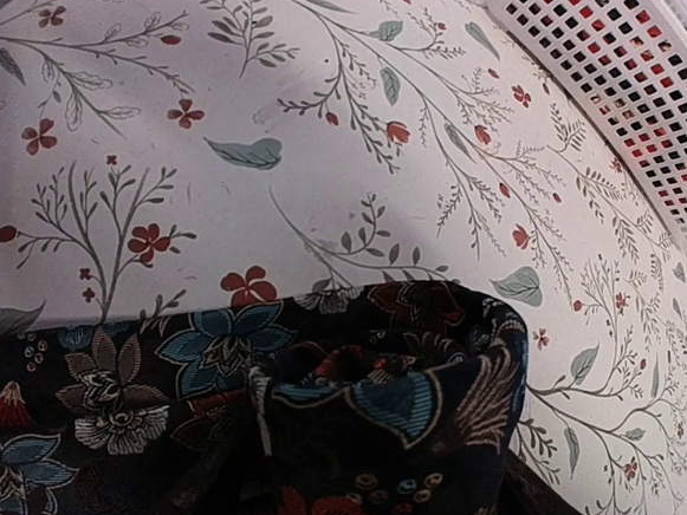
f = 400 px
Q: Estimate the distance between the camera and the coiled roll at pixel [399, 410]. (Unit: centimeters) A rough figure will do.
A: 5
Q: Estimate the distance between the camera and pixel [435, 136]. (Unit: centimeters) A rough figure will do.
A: 18
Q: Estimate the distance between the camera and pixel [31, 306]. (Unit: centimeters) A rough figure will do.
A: 10
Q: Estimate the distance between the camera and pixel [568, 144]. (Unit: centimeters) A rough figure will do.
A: 23
